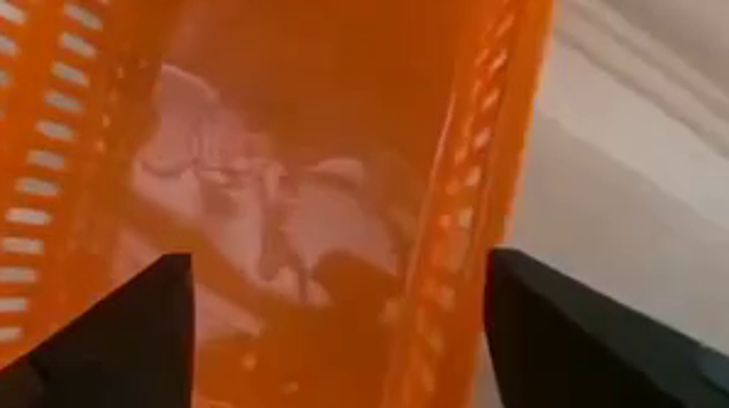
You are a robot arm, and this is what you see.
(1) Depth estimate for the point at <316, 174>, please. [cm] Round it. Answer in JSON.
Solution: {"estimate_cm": 19}
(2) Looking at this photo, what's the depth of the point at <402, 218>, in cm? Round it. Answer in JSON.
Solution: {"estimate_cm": 18}
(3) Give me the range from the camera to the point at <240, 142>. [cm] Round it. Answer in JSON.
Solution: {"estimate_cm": 19}
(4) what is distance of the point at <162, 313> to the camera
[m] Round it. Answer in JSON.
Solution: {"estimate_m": 0.08}
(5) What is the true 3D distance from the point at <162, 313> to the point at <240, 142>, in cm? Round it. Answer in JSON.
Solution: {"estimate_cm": 11}
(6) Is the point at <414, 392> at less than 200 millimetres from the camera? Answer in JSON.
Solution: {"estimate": true}
